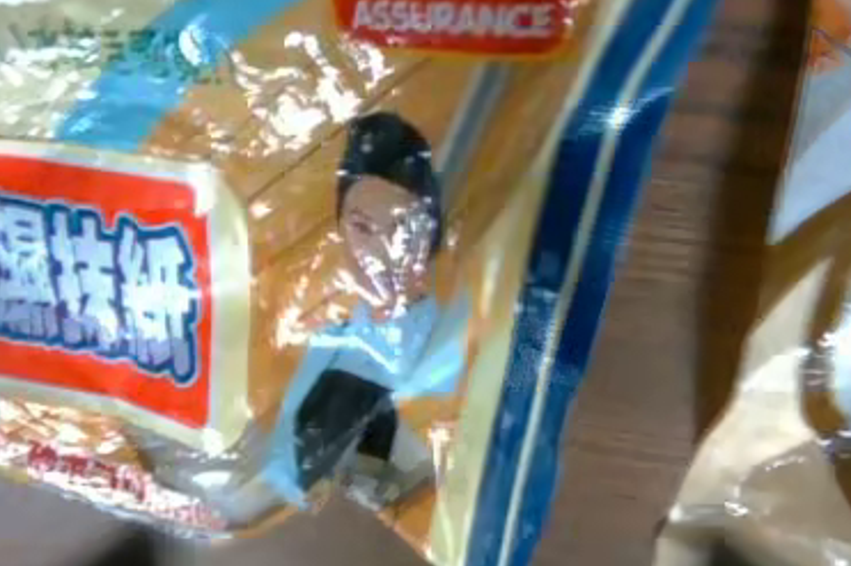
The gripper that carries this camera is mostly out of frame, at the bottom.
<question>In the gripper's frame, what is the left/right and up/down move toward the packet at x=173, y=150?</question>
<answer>Go 38 mm to the left and 44 mm up.</answer>
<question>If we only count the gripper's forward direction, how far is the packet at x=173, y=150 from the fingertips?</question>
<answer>38 mm along the approach axis.</answer>
